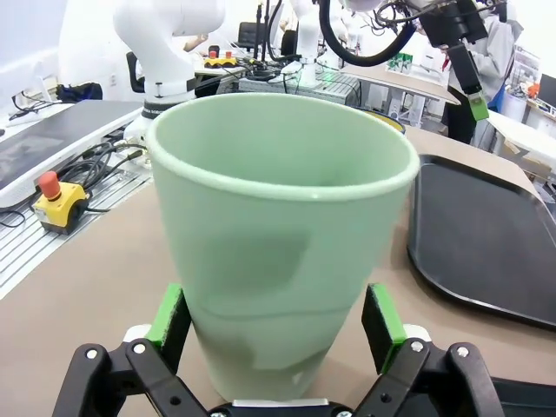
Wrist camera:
Q: How far back from the lens is the point at (142, 405) (millimeters)? Number only.
A: 159
Q: How far back from the lens is the point at (137, 201) (millimeters)? Number only.
A: 340
Q: How far back from the lens is the point at (517, 274) (millimeters)? Number only.
A: 275
Q: How far back from the lens is the point at (39, 68) (millimeters)? Number only.
A: 855
Q: How far back from the lens is the point at (466, 228) (millimeters)? Number only.
A: 342
Q: How far back from the lens is the point at (528, 364) (millimeters)? Number only.
A: 185
